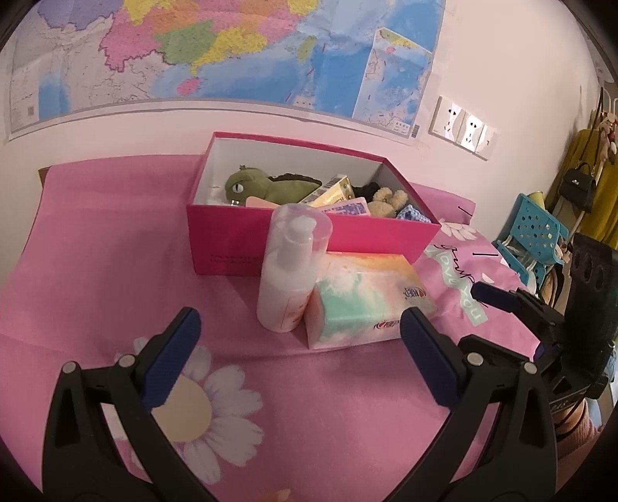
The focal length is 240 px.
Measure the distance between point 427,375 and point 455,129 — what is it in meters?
0.533

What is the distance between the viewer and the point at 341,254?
0.236m

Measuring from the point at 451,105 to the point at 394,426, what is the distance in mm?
546

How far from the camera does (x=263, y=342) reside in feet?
0.657

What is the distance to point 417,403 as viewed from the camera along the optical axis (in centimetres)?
17.0

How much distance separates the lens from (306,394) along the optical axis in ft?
0.555

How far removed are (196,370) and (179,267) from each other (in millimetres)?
123

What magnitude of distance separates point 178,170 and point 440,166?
54.1 cm

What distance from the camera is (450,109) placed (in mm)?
365

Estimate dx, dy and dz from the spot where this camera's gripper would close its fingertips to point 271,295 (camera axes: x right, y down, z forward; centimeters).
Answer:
(-2.2, 0.6, 5.3)

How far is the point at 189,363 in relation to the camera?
0.539ft

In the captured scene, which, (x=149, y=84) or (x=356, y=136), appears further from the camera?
(x=356, y=136)

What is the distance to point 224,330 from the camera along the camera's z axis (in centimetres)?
20.0

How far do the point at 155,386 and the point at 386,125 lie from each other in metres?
0.473

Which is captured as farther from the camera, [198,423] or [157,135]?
[157,135]

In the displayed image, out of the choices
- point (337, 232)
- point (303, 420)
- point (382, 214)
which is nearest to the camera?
point (303, 420)

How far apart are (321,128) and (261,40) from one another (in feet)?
0.602

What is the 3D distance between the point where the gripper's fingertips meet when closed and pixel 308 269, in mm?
48

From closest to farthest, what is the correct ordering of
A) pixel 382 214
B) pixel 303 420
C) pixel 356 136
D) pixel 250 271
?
1. pixel 303 420
2. pixel 250 271
3. pixel 382 214
4. pixel 356 136

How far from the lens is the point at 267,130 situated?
35.8 centimetres

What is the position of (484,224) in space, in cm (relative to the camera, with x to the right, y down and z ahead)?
(63.7, -6.7, 63.6)

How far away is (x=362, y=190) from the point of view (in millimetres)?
383

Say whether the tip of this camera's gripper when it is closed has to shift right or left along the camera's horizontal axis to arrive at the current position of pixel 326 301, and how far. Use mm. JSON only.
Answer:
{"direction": "right", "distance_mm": 22}

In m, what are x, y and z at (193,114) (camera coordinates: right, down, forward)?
(-0.169, -0.206, 0.310)

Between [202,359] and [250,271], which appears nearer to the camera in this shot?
[202,359]

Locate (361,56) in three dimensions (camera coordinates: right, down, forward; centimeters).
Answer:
(10.1, -30.8, 29.2)

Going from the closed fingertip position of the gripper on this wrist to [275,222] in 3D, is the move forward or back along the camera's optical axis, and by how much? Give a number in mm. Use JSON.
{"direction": "forward", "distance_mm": 33}
